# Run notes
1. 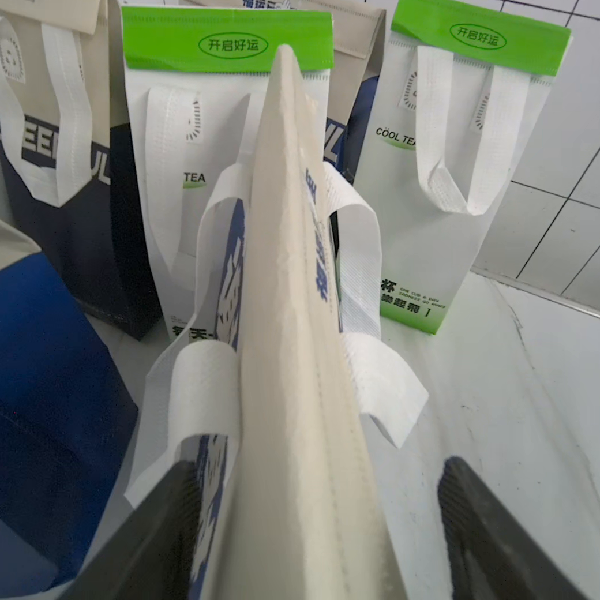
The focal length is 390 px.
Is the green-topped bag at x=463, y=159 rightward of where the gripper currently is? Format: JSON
{"answer": true}
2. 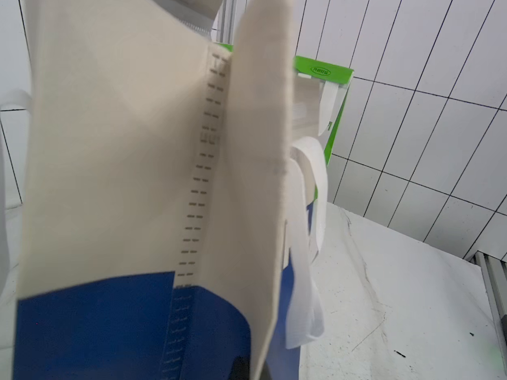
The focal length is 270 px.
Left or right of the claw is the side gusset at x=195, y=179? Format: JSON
{"answer": "left"}
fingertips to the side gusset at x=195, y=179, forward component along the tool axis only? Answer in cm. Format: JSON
{"answer_cm": 2.5}
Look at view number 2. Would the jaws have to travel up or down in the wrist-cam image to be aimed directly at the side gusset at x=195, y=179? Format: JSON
{"answer": "up"}
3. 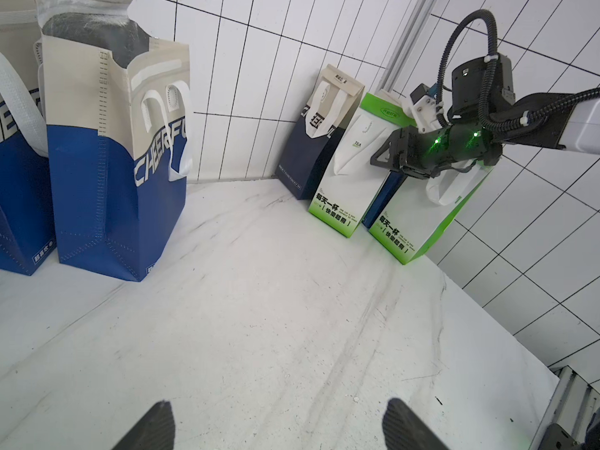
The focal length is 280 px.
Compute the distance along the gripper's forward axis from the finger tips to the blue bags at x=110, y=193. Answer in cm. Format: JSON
{"answer_cm": 27.1}
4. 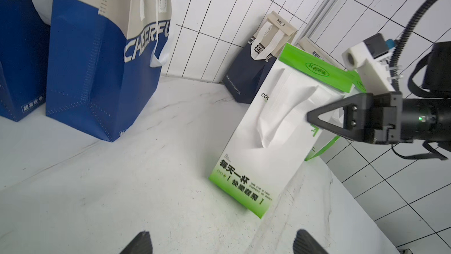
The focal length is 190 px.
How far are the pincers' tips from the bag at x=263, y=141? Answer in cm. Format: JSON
{"answer_cm": 25.2}
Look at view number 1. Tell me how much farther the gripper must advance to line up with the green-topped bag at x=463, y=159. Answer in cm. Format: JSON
{"answer_cm": 22.8}
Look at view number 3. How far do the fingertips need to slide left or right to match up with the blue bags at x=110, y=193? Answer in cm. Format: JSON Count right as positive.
{"right_cm": -18.8}
